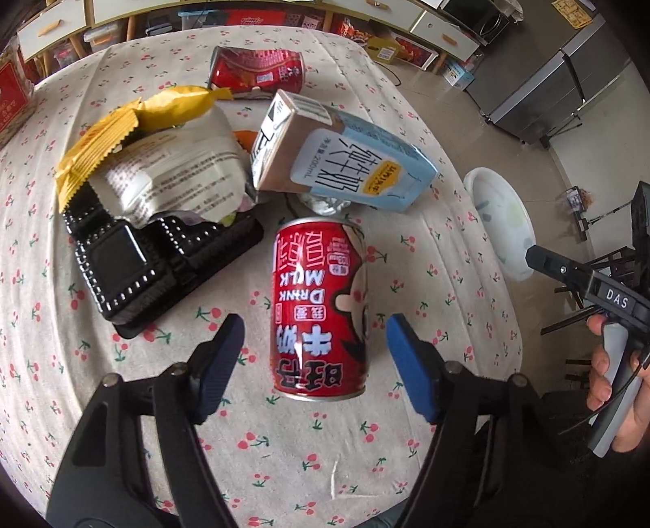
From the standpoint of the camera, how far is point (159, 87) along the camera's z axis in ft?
0.549

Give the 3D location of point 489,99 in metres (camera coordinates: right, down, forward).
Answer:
(1.101, -0.978, 1.050)

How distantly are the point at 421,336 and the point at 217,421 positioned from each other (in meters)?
0.153

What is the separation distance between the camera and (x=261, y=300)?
0.147 metres

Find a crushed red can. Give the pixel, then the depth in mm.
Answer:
(256,71), 170 mm

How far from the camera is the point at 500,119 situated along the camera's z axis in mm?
1050

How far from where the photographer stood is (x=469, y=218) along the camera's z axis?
242mm

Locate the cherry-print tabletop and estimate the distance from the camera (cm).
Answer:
[406, 260], 18.7 cm

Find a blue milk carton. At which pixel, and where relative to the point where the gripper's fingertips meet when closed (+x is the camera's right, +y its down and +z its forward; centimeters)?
(341, 159), offset (1.5, -8.6, -0.5)

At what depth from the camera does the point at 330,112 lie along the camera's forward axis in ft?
0.359

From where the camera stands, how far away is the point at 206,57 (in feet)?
0.640

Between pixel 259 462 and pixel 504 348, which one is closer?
pixel 259 462

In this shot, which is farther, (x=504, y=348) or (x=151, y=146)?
(x=504, y=348)

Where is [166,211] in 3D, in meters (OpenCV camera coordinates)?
(-0.066, -0.020, 0.097)

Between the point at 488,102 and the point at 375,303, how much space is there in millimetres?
1706

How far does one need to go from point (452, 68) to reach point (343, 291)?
178.4 cm

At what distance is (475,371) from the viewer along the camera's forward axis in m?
0.175

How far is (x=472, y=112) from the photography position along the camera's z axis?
1.112 meters

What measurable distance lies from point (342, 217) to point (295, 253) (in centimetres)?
7.5

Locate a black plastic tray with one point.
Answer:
[163, 260]

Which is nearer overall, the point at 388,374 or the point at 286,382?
the point at 286,382
